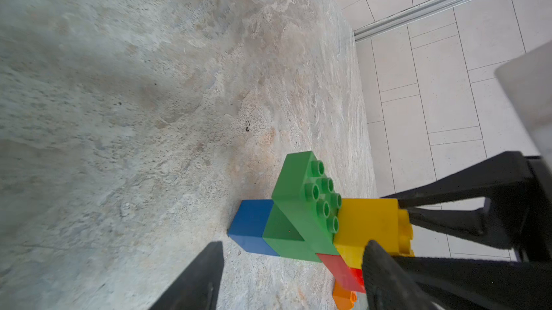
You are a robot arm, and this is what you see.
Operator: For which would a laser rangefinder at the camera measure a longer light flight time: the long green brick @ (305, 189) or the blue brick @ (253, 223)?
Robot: the blue brick
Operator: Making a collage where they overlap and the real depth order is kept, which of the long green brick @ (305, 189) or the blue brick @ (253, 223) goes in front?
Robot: the long green brick
